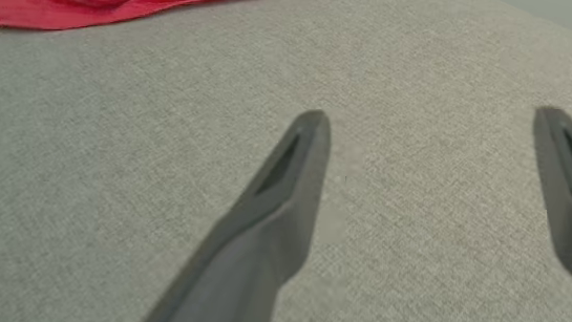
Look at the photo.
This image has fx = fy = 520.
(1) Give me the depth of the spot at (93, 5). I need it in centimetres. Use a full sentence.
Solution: The camera is separated from the spot at (93, 5) by 37.4 cm.
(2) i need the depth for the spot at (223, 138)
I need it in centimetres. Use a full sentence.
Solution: The distance from the camera to the spot at (223, 138) is 27.8 cm.
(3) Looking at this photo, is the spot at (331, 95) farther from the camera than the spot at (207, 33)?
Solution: no
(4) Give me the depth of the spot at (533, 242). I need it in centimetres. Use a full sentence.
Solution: The spot at (533, 242) appears at a camera distance of 21.6 cm.
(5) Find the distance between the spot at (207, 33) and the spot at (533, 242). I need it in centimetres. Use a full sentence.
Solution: The segment joining the spot at (207, 33) and the spot at (533, 242) has a length of 24.2 cm.
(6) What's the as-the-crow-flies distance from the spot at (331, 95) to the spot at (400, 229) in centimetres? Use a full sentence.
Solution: The actual distance between the spot at (331, 95) and the spot at (400, 229) is close to 10.1 cm.
